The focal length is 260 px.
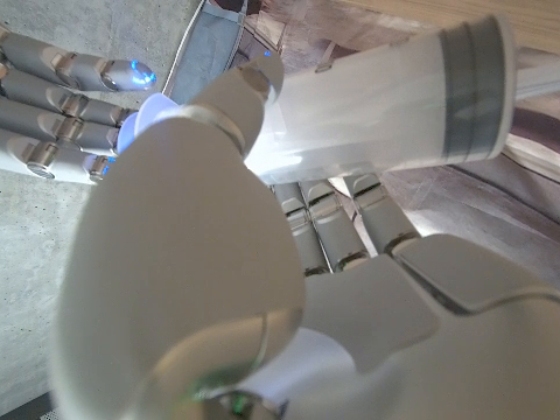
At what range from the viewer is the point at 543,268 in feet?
1.193

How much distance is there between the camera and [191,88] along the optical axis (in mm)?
799

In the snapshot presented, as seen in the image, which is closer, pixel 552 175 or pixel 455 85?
pixel 455 85

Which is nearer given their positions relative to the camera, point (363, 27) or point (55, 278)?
point (363, 27)

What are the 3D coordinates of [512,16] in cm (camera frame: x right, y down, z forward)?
(31.0, -23.6, 33.9)

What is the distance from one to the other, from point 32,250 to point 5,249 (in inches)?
2.35

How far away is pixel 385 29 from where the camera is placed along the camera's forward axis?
19.51 inches

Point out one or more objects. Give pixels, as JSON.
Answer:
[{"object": "barrel", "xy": [391, 98]}]

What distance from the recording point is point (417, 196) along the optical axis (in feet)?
1.436

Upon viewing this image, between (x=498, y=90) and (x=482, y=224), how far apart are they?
40.0cm

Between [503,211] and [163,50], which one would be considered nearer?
[503,211]

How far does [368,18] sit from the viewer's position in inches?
20.36

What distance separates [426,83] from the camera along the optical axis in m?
0.089

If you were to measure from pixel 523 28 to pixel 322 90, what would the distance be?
0.441 meters

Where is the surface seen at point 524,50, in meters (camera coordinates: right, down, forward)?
(0.377, -0.225, 0.390)

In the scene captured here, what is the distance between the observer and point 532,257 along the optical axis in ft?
1.211

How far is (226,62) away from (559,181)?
31.06 inches

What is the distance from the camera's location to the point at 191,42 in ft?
2.582
